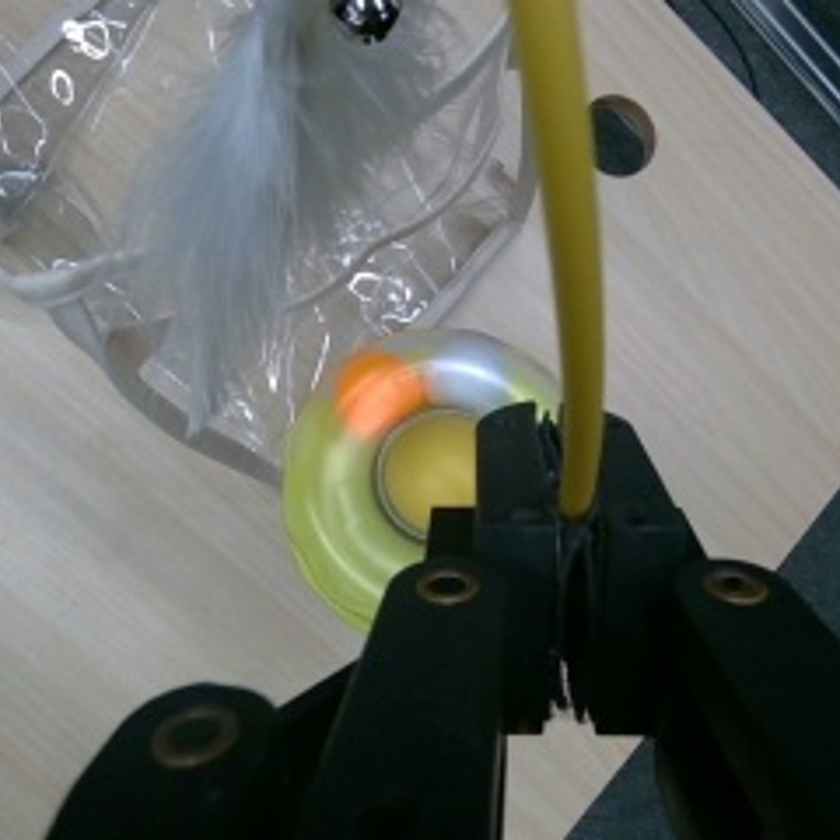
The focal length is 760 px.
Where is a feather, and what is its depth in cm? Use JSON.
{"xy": [309, 113], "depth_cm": 40.7}
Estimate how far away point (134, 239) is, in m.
0.396
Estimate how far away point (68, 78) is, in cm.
39.1
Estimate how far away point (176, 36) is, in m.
0.403
